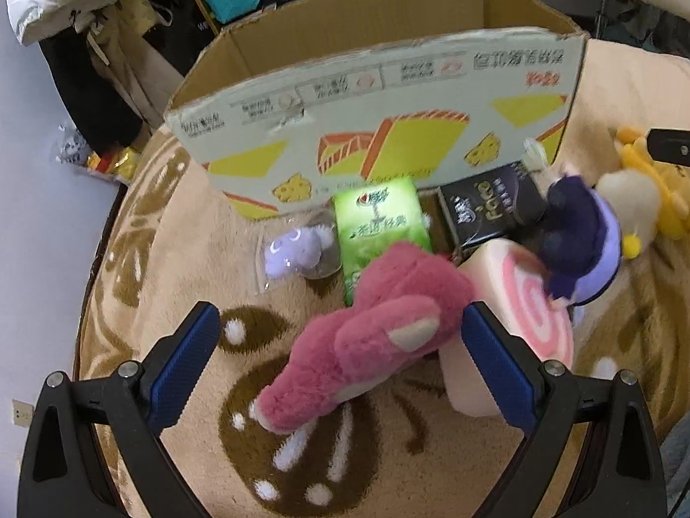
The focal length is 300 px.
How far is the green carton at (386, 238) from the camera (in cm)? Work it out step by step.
Real size ≈ 5.3 cm
Opposite edges: (340, 249), (429, 228)
Size in pixels = √((429 - 340)² + (249 - 228)²) = 91 px
Distance = focal length · real size / size in pixels = 300 · 5.3 / 91 = 17.5 cm
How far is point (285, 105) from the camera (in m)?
0.14
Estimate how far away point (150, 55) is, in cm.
68.4
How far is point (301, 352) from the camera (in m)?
0.12
